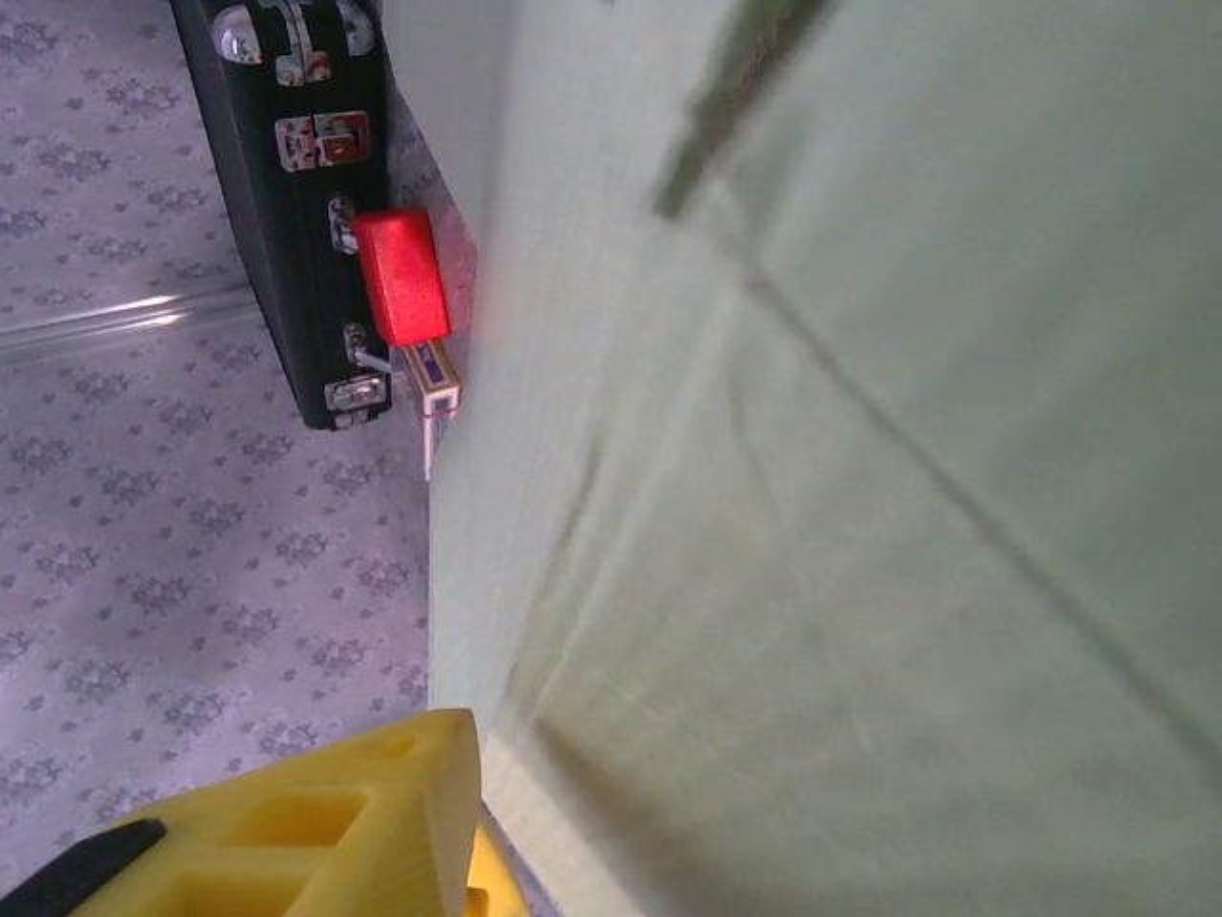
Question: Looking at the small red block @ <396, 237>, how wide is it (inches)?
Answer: roughly 1.3 inches

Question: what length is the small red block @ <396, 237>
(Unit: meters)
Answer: roughly 0.061 meters

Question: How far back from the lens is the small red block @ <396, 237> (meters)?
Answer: roughly 0.343 meters

